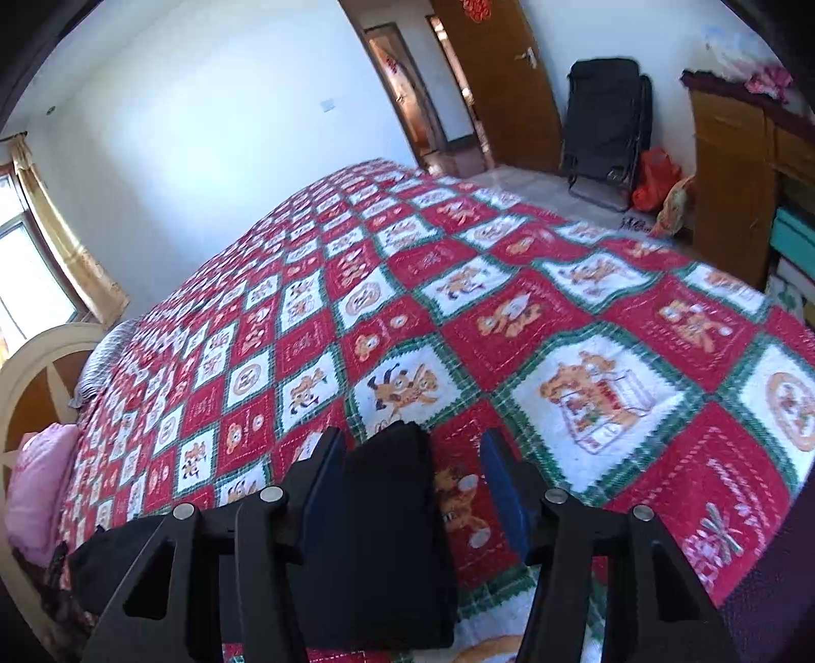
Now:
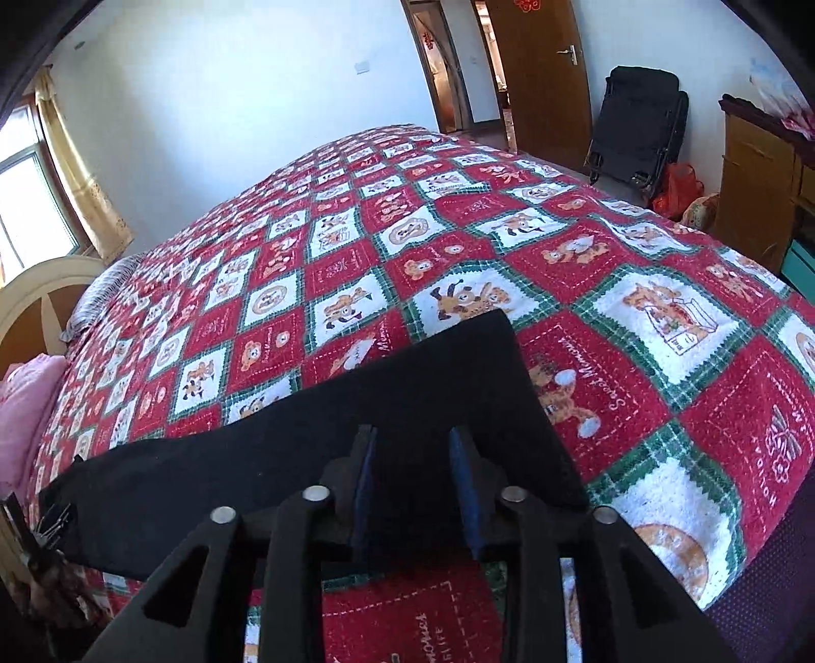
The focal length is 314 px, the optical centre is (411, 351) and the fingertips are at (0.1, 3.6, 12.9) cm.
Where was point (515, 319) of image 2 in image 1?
[437, 411]
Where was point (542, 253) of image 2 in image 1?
[478, 321]
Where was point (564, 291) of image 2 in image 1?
[487, 375]
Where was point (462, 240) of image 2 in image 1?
[407, 308]
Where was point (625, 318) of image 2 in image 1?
[537, 414]
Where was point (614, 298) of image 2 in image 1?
[532, 385]
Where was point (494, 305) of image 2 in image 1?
[423, 393]
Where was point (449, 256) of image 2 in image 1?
[392, 332]
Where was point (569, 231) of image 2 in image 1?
[508, 287]
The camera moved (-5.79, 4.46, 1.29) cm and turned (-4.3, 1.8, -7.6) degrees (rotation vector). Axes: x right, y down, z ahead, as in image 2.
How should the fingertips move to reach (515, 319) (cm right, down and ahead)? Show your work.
In image 1: (437, 411)
Lens distortion: small
With the camera's turn undone = (437, 411) rotated by (4.3, -1.8, 7.6) degrees = (420, 389)
Shift in x = 420 - 515 = -95 px
Pixels from centre = 420 - 411 = 9 px
Depth = (focal length * move right - pixels from centre * move ahead) / shift = (314 * (-5.79) - 9 * 1.29) / (-95) = (-1818.06 - 11.61) / (-95) = -1829.67 / (-95) = 19.3 cm
Right of the camera: about 6.7 cm
Down from the camera: about -2.1 cm
Offset = (right, down, depth) - fingertips = (6.7, -2.1, 19.3) - (0.1, 3.6, 12.9) = (6.6, -5.7, 6.4) cm
Between the fingers? no
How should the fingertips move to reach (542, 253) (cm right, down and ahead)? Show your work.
In image 1: (478, 321)
Lens distortion: too large to triangulate
Depth by eye: about 22.8 cm
Right of the camera: about 10.6 cm
Down from the camera: about -7.8 cm
Offset = (right, down, depth) - fingertips = (10.6, -7.8, 22.8) - (0.1, 3.6, 12.9) = (10.5, -11.4, 9.9) cm
Between the fingers? no
